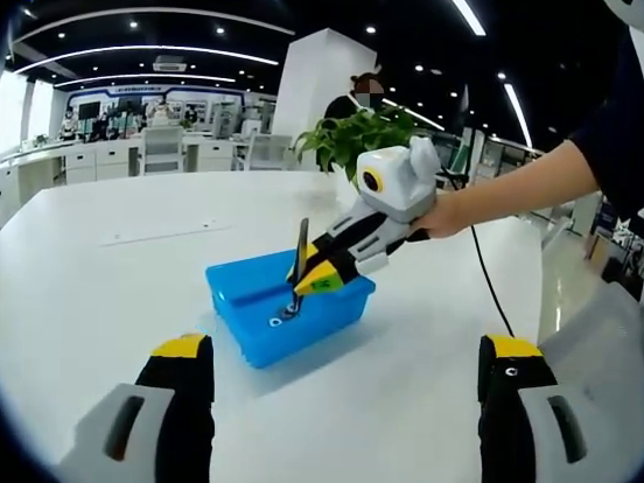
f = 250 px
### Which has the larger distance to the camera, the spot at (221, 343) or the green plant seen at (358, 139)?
The green plant seen at (358, 139).

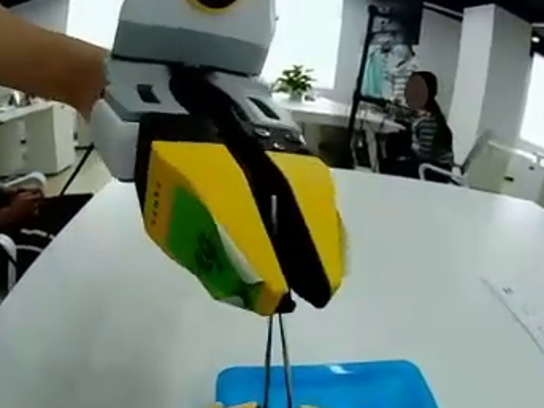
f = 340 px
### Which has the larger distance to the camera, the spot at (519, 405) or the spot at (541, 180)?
The spot at (541, 180).

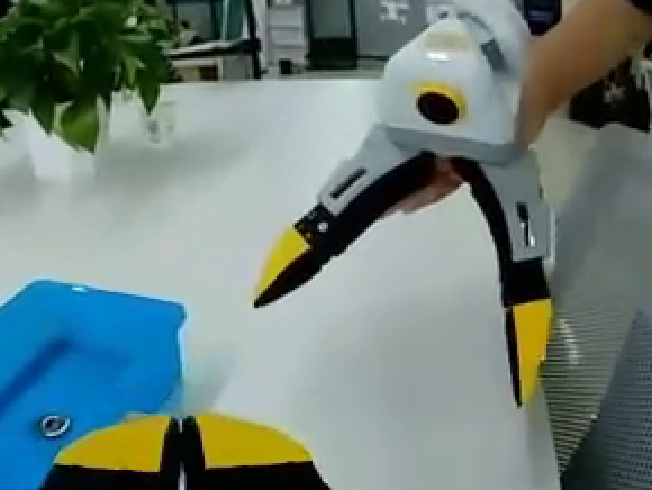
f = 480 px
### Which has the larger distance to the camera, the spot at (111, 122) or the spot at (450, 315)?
The spot at (111, 122).

